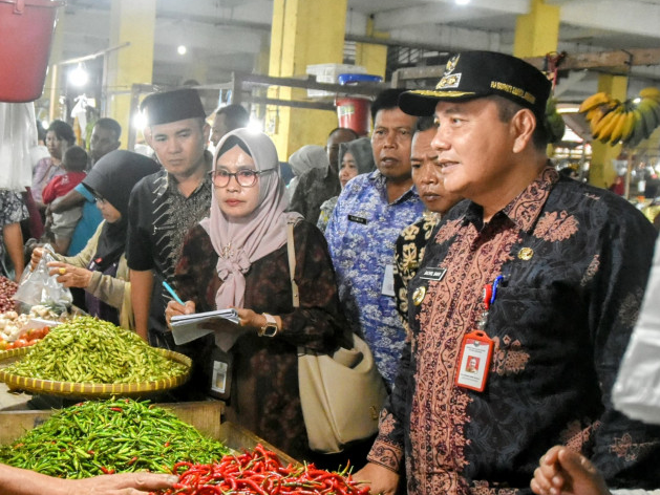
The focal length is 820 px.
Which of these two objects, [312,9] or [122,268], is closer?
[122,268]

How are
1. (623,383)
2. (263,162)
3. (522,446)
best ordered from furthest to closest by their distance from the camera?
(263,162), (522,446), (623,383)

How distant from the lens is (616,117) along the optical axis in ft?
20.6

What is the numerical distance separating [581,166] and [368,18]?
306 inches

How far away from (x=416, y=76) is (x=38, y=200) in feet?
14.0

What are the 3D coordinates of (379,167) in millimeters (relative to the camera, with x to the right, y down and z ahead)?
(227, -379, 3891)

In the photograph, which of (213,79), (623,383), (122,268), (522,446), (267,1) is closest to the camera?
(623,383)

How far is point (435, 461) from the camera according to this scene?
221cm

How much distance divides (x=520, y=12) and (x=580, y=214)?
15095 mm

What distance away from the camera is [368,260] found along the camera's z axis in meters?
3.66

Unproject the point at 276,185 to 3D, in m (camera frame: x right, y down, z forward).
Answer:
(-0.22, -0.26, 3.34)

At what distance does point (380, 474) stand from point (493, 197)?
2.81ft

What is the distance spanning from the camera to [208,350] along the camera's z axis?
11.1 ft

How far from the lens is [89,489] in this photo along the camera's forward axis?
1.63 metres

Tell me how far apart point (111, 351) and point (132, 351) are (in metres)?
0.08

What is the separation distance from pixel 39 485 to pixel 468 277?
4.01 feet

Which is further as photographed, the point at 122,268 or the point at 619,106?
the point at 619,106

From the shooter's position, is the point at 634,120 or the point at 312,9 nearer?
the point at 634,120

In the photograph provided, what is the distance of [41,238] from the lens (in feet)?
18.4

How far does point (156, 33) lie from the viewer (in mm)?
22199

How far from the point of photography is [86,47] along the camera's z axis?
25914mm

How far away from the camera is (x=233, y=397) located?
3.19m

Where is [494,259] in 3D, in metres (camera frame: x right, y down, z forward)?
(0.43, 0.03, 2.20)
